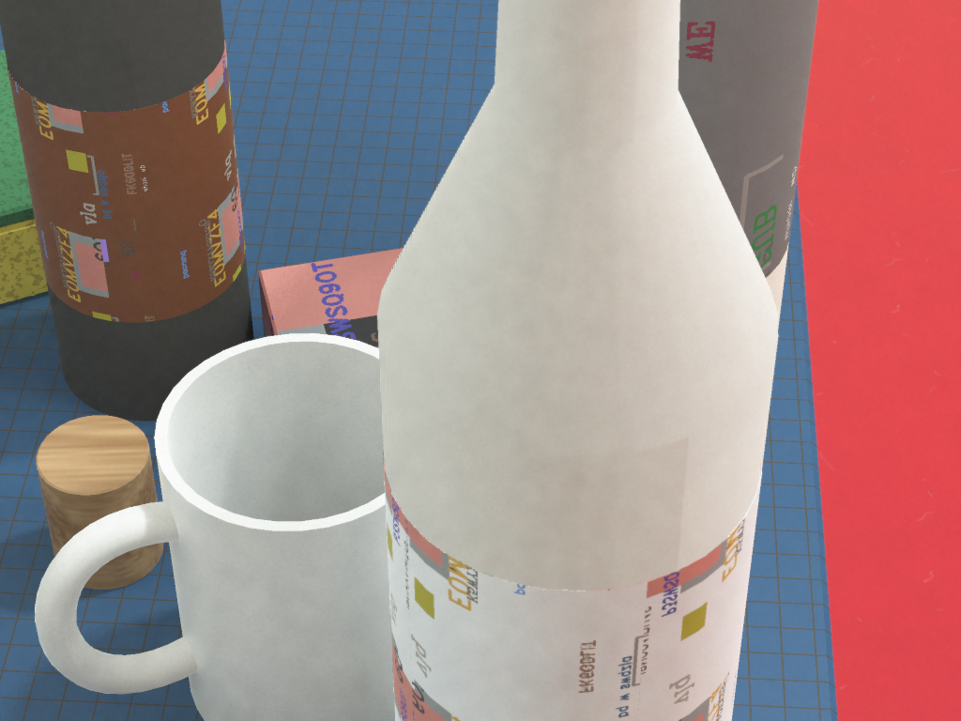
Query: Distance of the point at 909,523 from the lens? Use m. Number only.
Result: 1.840
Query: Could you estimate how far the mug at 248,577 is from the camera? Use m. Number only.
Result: 0.516
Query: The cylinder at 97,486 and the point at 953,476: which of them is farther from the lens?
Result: point at 953,476
